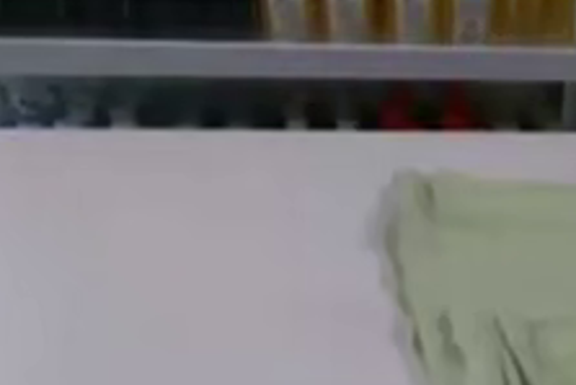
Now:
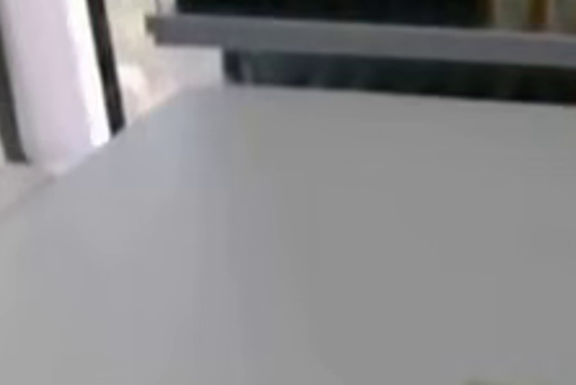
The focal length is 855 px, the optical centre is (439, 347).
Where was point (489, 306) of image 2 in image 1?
out of view
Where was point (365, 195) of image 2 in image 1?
[102, 269]
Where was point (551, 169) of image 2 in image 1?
[346, 212]
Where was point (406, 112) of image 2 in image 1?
[160, 149]
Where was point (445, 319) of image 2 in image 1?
out of view
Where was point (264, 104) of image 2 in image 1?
out of view
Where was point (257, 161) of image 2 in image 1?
out of view
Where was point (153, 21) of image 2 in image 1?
out of view
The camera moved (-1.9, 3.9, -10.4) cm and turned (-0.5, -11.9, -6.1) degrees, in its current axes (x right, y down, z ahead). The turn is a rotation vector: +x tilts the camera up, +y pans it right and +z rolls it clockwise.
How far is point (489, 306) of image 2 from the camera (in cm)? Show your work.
In image 1: out of view, so can't triangulate
Depth: about 39.1 cm
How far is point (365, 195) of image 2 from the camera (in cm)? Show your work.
In image 1: (102, 269)
Lens distortion: small
Corrected for the turn = (102, 269) rotated by (0.5, 11.9, 6.1) degrees = (303, 242)
Parallax in x = 303 - 365 = -62 px
Pixels from centre = 303 - 439 = -136 px
Depth = (focal length * move right - pixels from centre * move ahead) / parallax = (855 * (-1.9) - (-136) * (-10.4)) / (-62) = (-1624.5 - 1414.4) / (-62) = -3038.9 / (-62) = 49.0 cm
